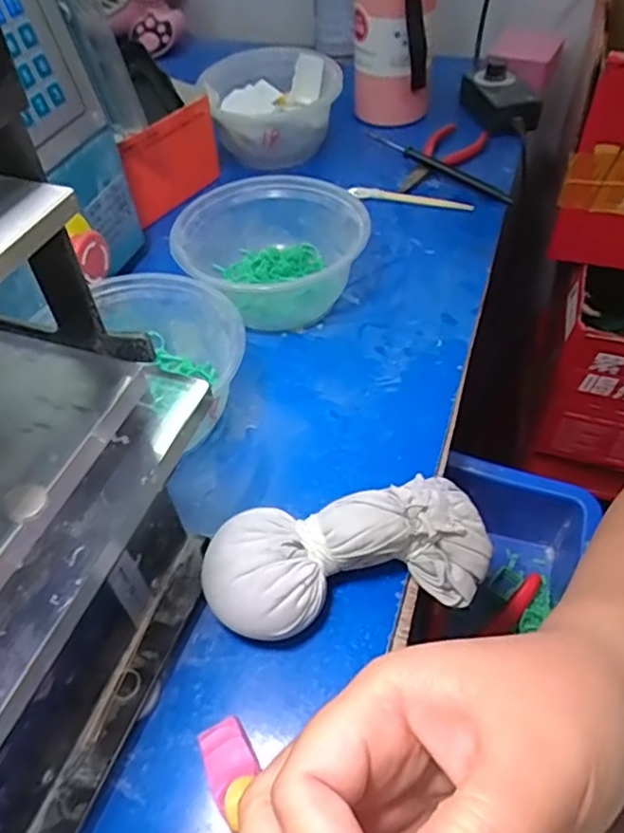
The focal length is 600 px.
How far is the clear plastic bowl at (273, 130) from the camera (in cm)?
58.7
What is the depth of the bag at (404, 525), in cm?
29.4
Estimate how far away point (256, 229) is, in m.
0.406
